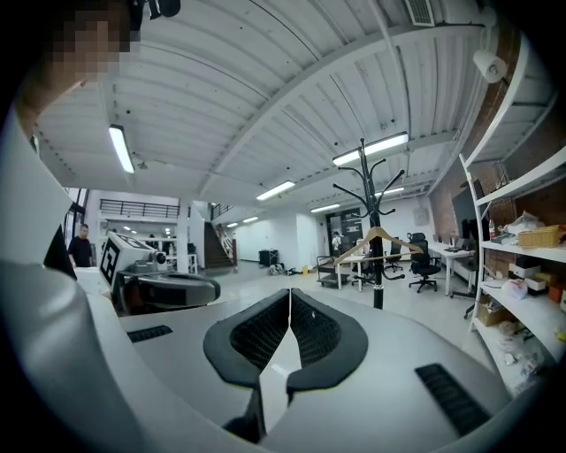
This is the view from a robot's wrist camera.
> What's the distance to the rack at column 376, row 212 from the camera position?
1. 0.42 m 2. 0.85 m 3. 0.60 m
3
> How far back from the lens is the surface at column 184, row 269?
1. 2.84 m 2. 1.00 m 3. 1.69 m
1
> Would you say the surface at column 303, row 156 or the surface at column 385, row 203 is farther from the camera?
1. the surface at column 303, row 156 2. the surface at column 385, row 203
2
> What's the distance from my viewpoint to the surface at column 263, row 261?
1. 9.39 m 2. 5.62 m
2
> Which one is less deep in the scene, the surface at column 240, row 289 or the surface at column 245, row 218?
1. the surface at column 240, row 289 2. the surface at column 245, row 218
1
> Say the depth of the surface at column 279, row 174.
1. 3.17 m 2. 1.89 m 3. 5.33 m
1
